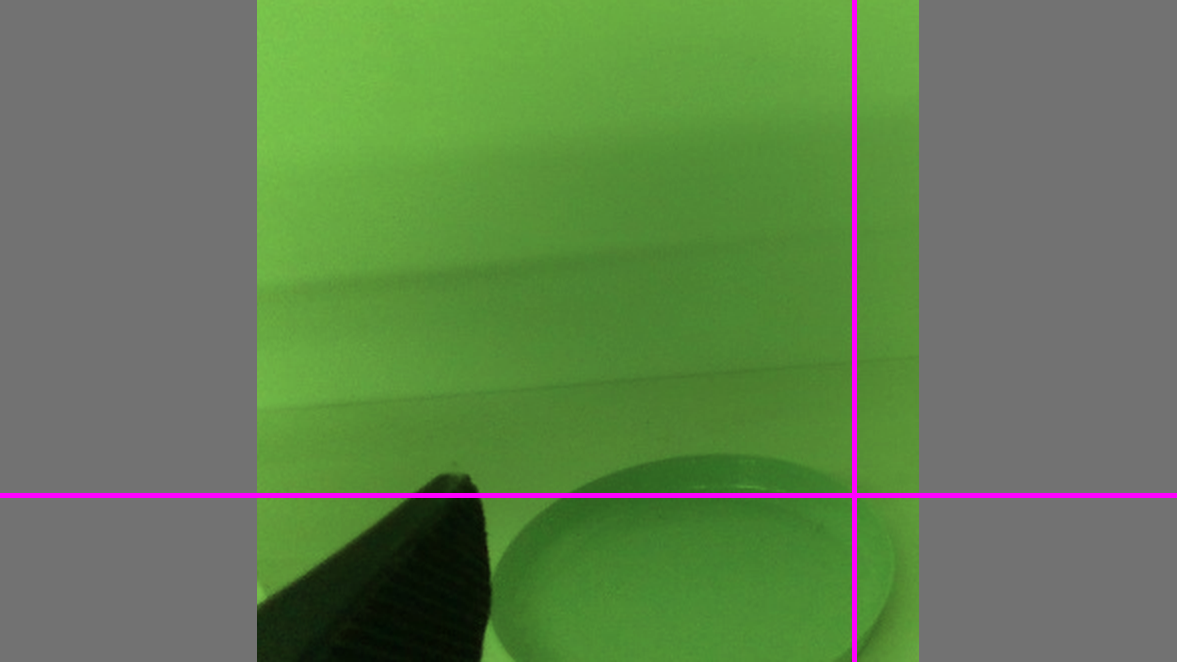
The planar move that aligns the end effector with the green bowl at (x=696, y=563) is 0.02m to the left and 0.21m down.
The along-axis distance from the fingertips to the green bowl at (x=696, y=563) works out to 0.28m.
